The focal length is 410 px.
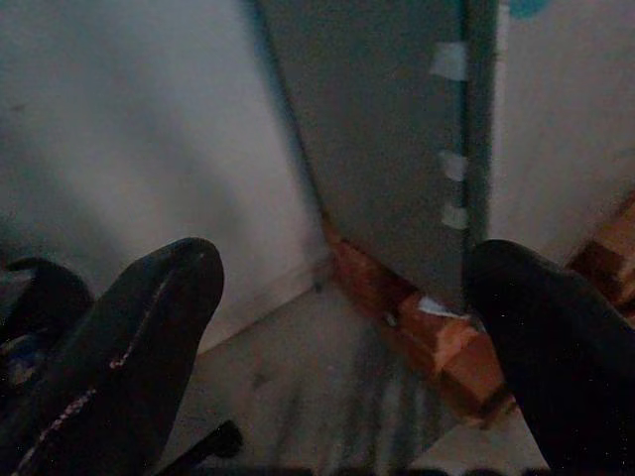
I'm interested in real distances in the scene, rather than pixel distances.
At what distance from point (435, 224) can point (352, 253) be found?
1.194 feet

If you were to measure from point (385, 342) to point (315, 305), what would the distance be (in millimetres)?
203

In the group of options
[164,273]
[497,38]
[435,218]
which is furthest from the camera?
[435,218]

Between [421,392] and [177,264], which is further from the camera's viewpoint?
[421,392]

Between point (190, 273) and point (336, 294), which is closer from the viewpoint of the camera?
point (190, 273)

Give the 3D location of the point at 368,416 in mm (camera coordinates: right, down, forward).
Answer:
(95, 352, 803)

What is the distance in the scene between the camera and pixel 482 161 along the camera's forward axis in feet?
1.459

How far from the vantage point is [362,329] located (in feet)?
3.057

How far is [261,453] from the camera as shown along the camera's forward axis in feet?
2.645

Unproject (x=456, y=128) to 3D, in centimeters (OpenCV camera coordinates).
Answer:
(14.9, -12.0, 44.1)

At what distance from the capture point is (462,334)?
73.6 cm

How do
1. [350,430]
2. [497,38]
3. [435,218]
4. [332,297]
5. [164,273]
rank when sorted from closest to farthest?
[164,273] → [497,38] → [435,218] → [350,430] → [332,297]

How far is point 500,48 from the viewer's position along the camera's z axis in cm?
35.9

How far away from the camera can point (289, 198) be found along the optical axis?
0.918 metres

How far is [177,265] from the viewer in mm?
81

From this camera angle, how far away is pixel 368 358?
0.882 m

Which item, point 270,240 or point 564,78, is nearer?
point 564,78

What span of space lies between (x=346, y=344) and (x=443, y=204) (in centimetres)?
48.2

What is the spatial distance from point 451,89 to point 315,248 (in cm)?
65.7

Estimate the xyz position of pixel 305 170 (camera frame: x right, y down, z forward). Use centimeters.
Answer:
(-3.4, -15.2, 90.7)

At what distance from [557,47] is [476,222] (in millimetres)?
205

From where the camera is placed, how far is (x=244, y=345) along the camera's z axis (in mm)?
979

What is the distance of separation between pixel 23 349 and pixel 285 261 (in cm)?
60.5
